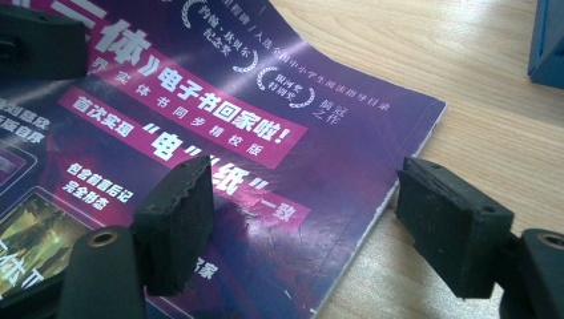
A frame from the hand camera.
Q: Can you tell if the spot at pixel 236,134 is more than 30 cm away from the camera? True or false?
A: false
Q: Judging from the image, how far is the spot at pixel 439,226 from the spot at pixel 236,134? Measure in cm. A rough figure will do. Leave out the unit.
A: 8
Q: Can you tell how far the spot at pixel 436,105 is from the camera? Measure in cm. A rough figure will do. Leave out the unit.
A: 12
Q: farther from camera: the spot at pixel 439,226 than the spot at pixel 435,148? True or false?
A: false
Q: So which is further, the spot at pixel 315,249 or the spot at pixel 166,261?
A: spot at pixel 315,249
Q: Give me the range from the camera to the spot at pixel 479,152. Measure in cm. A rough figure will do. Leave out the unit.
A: 12
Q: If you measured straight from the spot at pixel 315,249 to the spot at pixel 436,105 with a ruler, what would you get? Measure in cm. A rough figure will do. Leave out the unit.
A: 8
